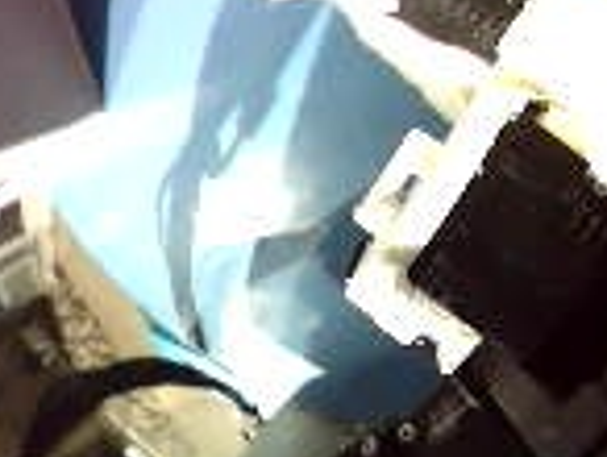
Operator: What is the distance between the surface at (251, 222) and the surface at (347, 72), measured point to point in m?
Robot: 0.097 m
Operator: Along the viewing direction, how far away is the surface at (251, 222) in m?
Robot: 0.174 m
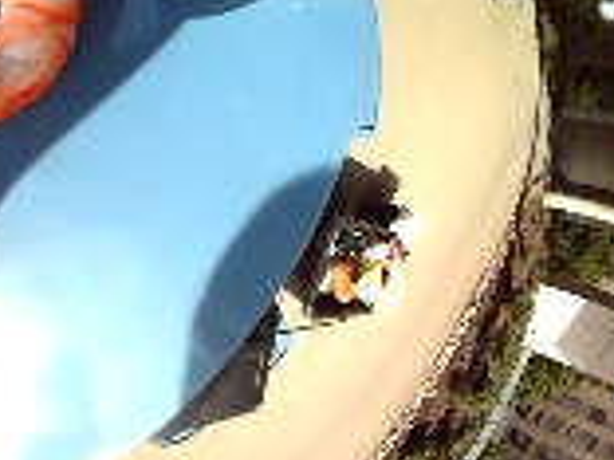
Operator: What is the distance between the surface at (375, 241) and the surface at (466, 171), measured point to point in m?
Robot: 2.027 m
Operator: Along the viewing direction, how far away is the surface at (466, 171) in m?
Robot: 2.694 m
